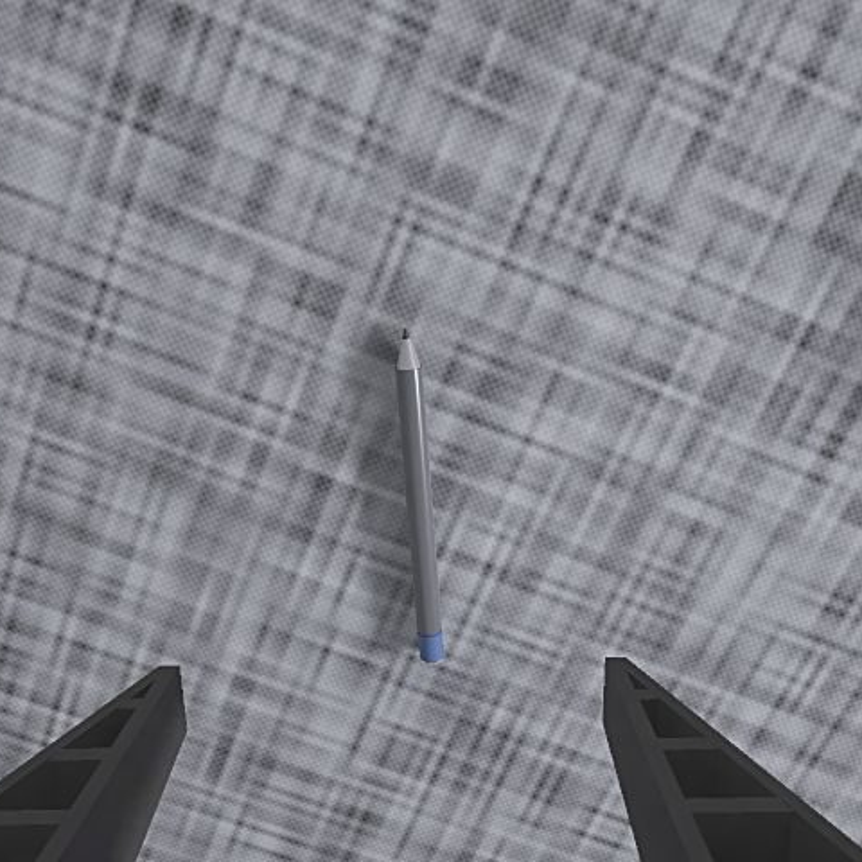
<question>Determine if the end effector, advanced 60 mm along its pointing direction, would still be short of the pen. Write 1 for yes and 0 for no.</question>
<answer>1</answer>
<question>Determine if the end effector, advanced 80 mm along its pointing direction, would still be short of the surface at [841, 140]. Write 1 for yes and 0 for no.</question>
<answer>1</answer>
<question>Determine if the end effector, advanced 200 mm along its pointing direction, would still be short of the surface at [694, 119]. Write 1 for yes and 0 for no.</question>
<answer>0</answer>
